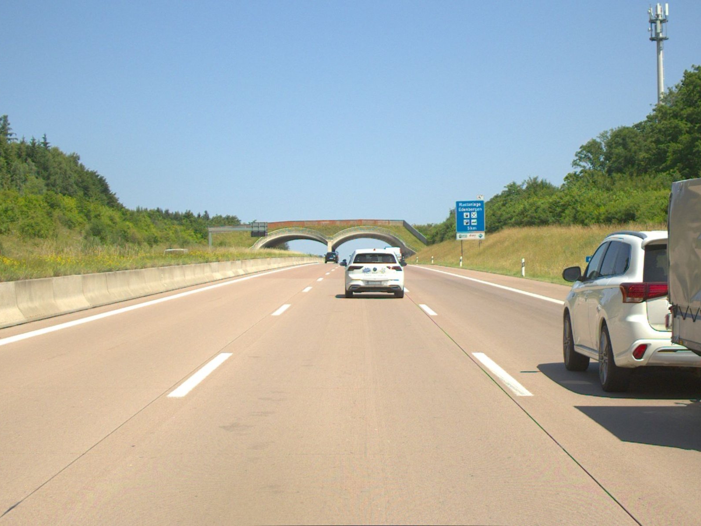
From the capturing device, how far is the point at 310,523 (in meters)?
8.19

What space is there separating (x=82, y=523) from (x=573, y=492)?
3075 millimetres

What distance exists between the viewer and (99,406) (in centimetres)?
1386

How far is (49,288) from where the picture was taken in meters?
30.9

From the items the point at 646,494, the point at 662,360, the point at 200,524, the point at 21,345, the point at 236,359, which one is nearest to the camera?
the point at 200,524

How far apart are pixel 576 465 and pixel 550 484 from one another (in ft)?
2.52

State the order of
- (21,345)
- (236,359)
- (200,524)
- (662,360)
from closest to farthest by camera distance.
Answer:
(200,524)
(662,360)
(236,359)
(21,345)

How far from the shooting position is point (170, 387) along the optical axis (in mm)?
15842

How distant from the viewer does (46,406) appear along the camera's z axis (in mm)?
14034

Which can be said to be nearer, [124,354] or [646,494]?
[646,494]

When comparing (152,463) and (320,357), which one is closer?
(152,463)

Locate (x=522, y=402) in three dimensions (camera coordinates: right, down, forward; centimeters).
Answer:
(164, 133, 1433)

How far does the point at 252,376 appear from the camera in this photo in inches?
673

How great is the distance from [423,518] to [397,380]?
8.44 m

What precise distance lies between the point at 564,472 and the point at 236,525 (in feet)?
9.23

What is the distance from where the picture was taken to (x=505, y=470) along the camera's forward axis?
10.1 meters

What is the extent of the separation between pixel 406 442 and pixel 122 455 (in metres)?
2.18

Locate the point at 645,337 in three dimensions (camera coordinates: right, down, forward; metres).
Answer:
(2.73, 0.69, 13.87)

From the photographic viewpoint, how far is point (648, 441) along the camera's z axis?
37.9 ft

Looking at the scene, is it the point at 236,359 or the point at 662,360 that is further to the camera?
the point at 236,359

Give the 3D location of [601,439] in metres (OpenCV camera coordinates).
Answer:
(1.96, 1.37, 11.67)

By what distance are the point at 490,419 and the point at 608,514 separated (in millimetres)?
4473

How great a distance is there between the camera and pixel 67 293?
107 feet
